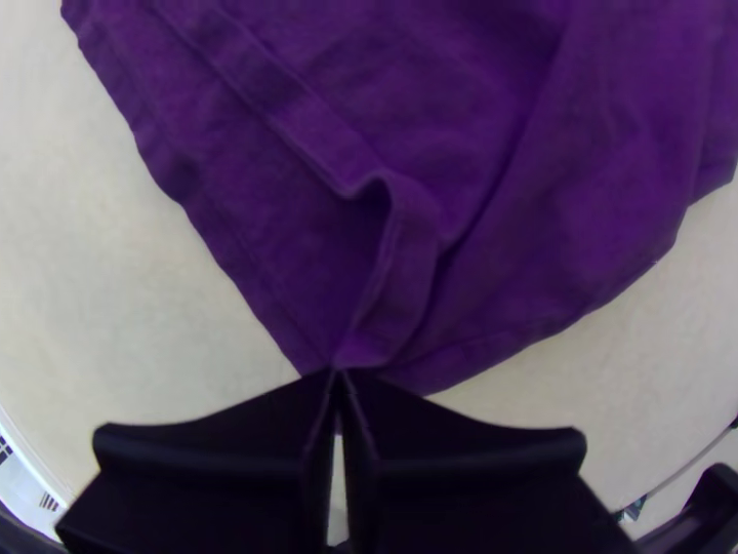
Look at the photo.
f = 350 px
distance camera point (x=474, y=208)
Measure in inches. Around 4.2 inches
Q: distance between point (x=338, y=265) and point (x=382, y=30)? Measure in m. Around 0.078 metres
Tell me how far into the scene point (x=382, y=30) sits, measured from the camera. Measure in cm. Around 9.0 centimetres
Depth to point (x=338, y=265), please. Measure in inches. Around 4.5 inches
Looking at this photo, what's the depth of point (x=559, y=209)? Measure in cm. Around 10.8 centimetres
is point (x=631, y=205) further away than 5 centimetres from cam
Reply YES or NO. YES
